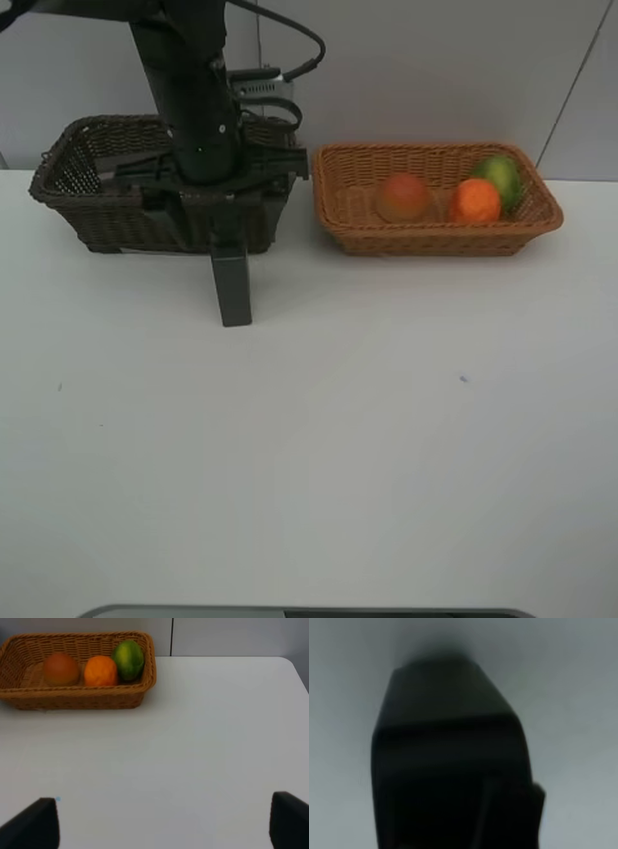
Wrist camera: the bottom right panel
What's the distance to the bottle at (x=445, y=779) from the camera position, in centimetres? Looks like 12.0 cm.
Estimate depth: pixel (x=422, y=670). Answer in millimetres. Around 204 mm.
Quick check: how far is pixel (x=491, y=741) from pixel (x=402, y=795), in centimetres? Around 2.3 cm.
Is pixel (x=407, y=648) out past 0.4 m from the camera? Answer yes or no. No
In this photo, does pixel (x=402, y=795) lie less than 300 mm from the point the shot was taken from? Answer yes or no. Yes
